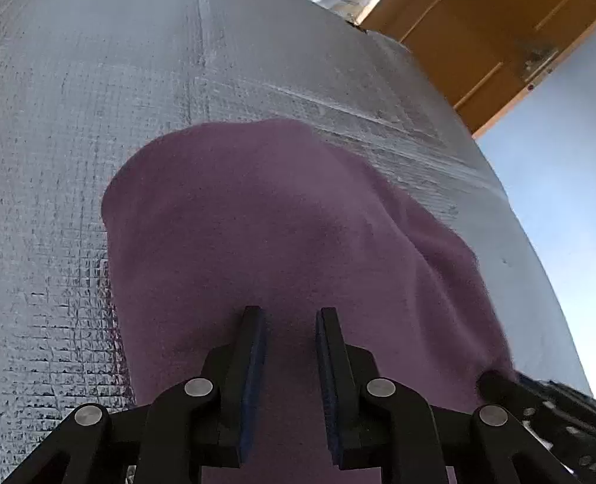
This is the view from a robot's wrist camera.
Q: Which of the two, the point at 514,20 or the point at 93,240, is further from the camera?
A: The point at 514,20
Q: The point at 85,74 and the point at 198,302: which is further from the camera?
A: The point at 85,74
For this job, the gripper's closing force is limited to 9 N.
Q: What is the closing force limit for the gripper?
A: 9 N
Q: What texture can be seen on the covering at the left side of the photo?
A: A fine, shiny grid-like texture
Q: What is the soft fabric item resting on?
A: The purple cloth is resting on the silver-covered surface.
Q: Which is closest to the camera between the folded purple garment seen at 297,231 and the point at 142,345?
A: The point at 142,345
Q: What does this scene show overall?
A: A piece of purple cloth lies on a surface covered with shiny silver sheeting. Black gripper fingers reach in from the bottom edge of the view. A brown wooden panel and a pale blue area appear toward the upper right.
